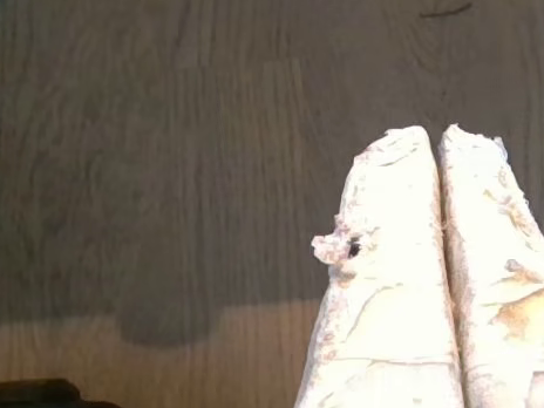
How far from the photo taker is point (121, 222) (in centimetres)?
73.1

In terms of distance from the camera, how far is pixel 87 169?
2.444ft

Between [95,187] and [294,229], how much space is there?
196 mm

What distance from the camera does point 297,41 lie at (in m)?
0.719

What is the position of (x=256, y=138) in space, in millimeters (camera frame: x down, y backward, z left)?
(-61, -714, 11)

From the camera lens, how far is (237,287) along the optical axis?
27.52 inches

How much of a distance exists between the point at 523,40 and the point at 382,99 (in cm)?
14.1

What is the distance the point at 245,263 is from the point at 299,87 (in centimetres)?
17.2

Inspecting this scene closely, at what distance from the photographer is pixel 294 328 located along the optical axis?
26.80 inches

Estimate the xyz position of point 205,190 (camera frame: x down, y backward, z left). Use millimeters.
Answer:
(-12, -717, 57)

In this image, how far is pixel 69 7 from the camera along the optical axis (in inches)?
30.36

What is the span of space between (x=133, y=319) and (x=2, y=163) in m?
0.201

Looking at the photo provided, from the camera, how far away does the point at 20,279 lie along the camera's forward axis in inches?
29.34

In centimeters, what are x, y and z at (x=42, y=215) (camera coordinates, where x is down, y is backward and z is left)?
(1.1, -74.9, 21.2)

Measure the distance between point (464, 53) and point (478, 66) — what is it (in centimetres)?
1.8

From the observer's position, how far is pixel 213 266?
27.80 inches

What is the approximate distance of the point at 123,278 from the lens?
723 millimetres

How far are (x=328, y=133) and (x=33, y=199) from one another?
0.951 feet
